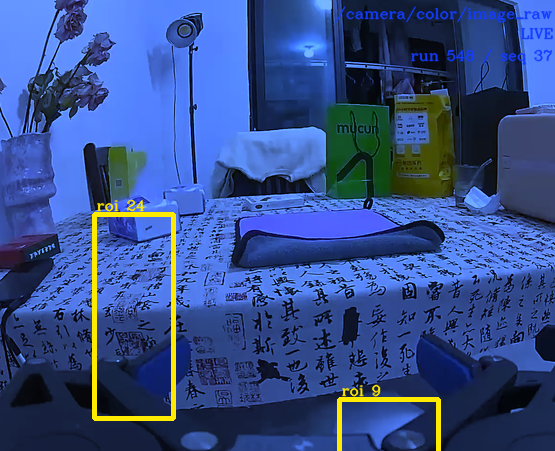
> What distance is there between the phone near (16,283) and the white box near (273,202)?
A straight line from the phone near (16,283) to the white box near (273,202) would be 596 mm long.
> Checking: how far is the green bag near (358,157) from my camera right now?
The green bag near (358,157) has a depth from the camera of 963 mm.
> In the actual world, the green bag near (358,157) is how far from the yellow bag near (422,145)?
From the green bag near (358,157) to the yellow bag near (422,145) it is 196 mm.
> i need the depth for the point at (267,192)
Measured from the camera, the point at (267,192) is 1818 mm away.
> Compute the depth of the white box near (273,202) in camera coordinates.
From the lens, the white box near (273,202) is about 851 mm away.
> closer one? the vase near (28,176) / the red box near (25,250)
Of the red box near (25,250) and the vase near (28,176), the one nearer the lens is the red box.
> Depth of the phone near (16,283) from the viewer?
In camera coordinates, the phone near (16,283) has a depth of 384 mm.
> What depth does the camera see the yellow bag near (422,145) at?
The photo places the yellow bag near (422,145) at a depth of 945 mm.
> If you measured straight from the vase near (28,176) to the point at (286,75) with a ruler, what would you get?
The 3D distance between the vase near (28,176) and the point at (286,75) comes to 2106 mm.
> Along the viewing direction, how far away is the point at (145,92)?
Along the camera's viewing axis, the point at (145,92) is 1817 mm out.
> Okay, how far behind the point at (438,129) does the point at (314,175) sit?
The offset in depth of the point at (314,175) relative to the point at (438,129) is 891 mm.
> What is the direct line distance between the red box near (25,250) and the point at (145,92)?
The distance separating the red box near (25,250) and the point at (145,92) is roughly 1595 mm.
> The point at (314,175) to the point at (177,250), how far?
The real-world distance between the point at (314,175) and the point at (177,250) is approximately 1355 mm.
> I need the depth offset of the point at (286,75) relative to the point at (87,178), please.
Along the optical axis, the point at (286,75) is offset behind the point at (87,178) by 1276 mm.
